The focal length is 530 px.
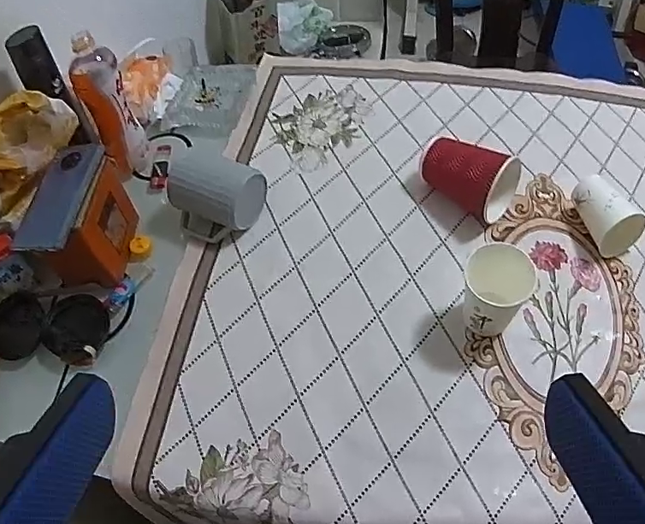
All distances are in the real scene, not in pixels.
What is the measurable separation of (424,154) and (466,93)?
166mm

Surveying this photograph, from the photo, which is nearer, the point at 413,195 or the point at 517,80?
the point at 413,195

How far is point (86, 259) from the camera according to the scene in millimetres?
579

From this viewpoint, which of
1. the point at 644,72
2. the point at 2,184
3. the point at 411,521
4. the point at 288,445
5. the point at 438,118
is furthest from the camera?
the point at 644,72

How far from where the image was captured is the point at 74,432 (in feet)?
0.31

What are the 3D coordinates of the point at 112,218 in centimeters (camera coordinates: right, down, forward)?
(-25.9, -5.1, 61.2)

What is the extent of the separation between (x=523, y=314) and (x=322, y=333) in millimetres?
230

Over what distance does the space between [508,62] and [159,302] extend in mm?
1228

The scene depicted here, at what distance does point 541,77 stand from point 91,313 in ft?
2.58

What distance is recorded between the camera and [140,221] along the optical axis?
2.282 feet

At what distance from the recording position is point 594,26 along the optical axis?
1741mm

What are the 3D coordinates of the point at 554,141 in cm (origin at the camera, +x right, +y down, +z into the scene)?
(34.8, -17.6, 71.7)

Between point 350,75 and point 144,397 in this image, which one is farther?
point 350,75

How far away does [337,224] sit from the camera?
2.173 feet

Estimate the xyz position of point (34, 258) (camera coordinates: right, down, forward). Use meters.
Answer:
(-0.376, 0.001, 0.615)

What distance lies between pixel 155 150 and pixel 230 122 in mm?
125

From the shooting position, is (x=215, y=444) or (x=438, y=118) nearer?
(x=215, y=444)

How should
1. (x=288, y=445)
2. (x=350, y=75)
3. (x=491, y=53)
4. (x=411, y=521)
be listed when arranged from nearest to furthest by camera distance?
(x=411, y=521) < (x=288, y=445) < (x=350, y=75) < (x=491, y=53)

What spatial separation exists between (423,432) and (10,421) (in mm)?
480

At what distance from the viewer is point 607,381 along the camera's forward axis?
511 millimetres

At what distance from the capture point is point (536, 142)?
2.357 feet

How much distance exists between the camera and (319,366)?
1.827 ft

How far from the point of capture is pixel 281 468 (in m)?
0.50
